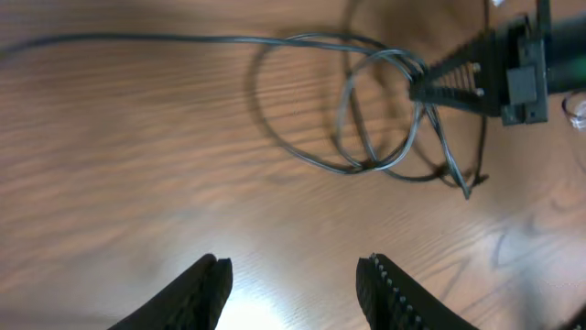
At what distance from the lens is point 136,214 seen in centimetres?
23.6

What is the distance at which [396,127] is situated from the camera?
1.149 ft

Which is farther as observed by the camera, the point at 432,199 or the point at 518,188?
the point at 518,188

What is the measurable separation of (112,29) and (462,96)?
0.300 meters

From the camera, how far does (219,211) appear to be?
26.2 cm

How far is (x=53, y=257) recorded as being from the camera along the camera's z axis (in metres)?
0.212

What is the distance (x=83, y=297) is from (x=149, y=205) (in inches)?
3.12

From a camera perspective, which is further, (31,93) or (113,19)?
(113,19)

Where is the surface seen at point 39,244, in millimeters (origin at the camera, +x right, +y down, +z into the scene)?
(-182, 56, 210)

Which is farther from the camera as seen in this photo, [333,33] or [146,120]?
[333,33]

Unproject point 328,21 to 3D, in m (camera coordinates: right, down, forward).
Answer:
(0.036, -0.154, 0.318)

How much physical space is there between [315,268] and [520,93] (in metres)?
0.228

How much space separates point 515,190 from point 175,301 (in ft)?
1.696

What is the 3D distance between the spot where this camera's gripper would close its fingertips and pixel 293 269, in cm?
20.5

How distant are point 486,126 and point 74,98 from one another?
1.577 ft

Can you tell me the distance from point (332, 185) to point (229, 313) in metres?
0.155

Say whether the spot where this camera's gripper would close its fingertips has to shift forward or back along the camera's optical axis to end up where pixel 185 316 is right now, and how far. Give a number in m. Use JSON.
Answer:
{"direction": "back", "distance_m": 0.026}

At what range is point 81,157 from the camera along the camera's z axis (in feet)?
0.730

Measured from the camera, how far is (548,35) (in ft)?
0.697

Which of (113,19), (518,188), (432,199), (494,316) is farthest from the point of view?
(518,188)

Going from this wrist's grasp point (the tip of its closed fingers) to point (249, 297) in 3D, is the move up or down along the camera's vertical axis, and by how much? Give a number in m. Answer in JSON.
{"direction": "down", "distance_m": 0.086}

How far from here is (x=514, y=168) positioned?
0.442 m

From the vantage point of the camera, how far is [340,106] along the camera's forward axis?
1.048 feet

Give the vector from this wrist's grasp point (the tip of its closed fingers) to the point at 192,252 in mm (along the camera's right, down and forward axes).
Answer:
(-86, 40, 157)

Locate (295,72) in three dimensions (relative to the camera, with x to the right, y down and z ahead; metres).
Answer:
(0.000, -0.093, 0.299)

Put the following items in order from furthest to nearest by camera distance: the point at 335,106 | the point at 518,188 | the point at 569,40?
the point at 518,188 → the point at 335,106 → the point at 569,40

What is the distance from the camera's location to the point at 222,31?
27.1cm
